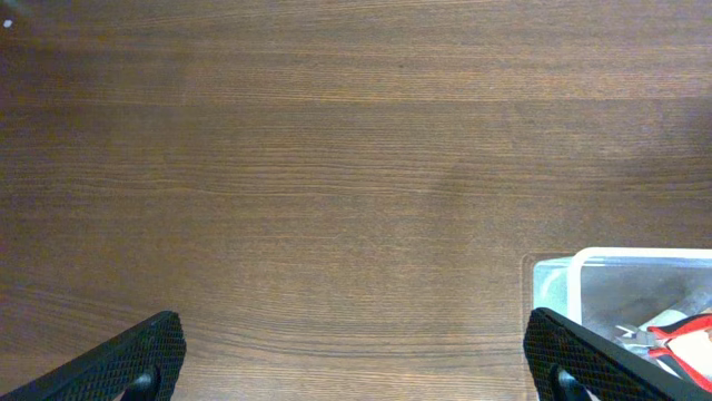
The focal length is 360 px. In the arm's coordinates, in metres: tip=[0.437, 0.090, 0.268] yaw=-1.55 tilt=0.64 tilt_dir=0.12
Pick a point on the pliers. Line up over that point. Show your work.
Pliers: at (659, 338)
Spot straight below the gripper: (376, 284)
Error right in the image ≈ 0.261 m
Error up in the image ≈ -0.046 m
Image right, in the arm's axes = (cos(yaw), sin(yaw)) = (cos(-1.55), sin(-1.55)) = (0.021, -1.000)
Image up, in the arm's axes = (-sin(yaw), cos(yaw)) = (1.000, 0.021)
Move = error right × image right + error up × image up = 0.261 × (0.021, -1.000) + (-0.046) × (1.000, 0.021) = (-0.041, -0.262) m
Target = tip + move = (0.437, 0.090) + (-0.041, -0.262) = (0.396, -0.172) m
Distance to move = √((-0.041)² + (-0.262)²) = 0.265 m
Lined up before moving (within 0.02 m)? 0.265 ≥ 0.02, so no
